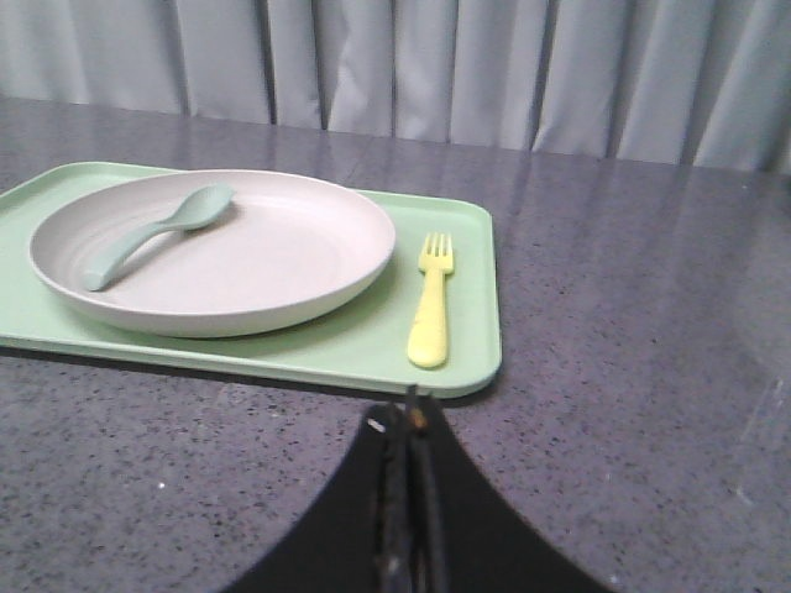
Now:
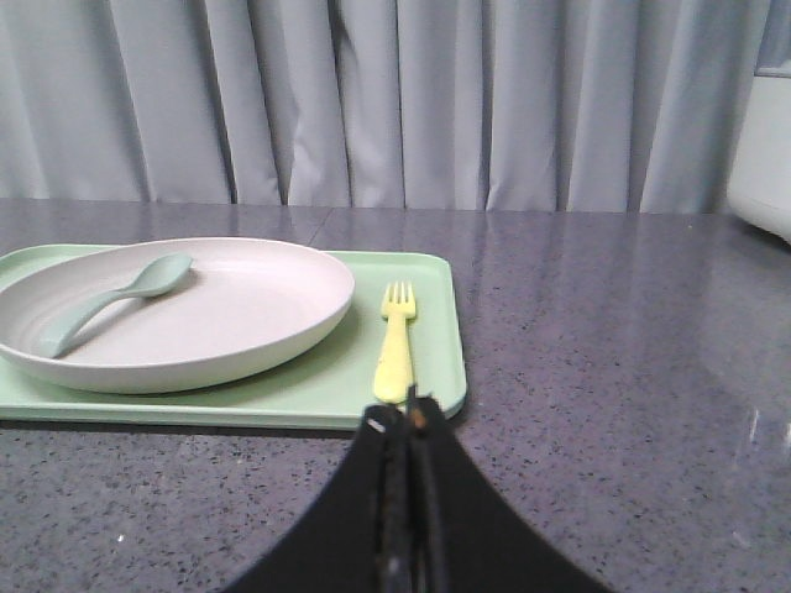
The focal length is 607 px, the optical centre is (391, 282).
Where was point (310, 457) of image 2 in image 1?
[343, 416]
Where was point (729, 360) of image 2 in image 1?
[770, 345]
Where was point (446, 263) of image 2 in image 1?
[488, 214]
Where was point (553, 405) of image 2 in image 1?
[584, 381]
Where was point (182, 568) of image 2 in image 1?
[218, 521]
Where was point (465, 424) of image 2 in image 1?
[495, 394]
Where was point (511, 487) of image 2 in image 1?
[537, 465]
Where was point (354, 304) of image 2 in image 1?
[392, 256]
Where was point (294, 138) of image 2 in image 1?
[340, 59]
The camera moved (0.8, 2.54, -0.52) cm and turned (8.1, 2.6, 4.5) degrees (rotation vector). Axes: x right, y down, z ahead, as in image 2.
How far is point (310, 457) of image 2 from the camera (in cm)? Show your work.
In image 1: (343, 416)
Lens distortion: small
Without the rotation = (343, 416) rotated by (-8.1, -2.6, -4.5) degrees = (327, 515)
Shift in y = 515 − 457 = 58 px
Pixels from centre = 515 − 282 = 233 px
Depth = (focal length × move down − pixels from centre × move ahead) / shift = (607 × 2.54 − 233 × (-0.52)) / 58 = (1541.78 − (-121.16)) / 58 = 1662.94 / 58 = 28.7 cm
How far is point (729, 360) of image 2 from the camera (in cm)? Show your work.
In image 1: (770, 345)
Lens distortion: small
Without the rotation = (770, 345) rotated by (-8.1, -2.6, -4.5) degrees = (747, 402)
Shift in y = 402 − 360 = 42 px
Pixels from centre = 402 − 282 = 120 px
Depth = (focal length × move down − pixels from centre × move ahead) / shift = (607 × 2.54 − 120 × (-0.52)) / 42 = (1541.78 − (-62.4)) / 42 = 1604.18 / 42 = 38.2 cm
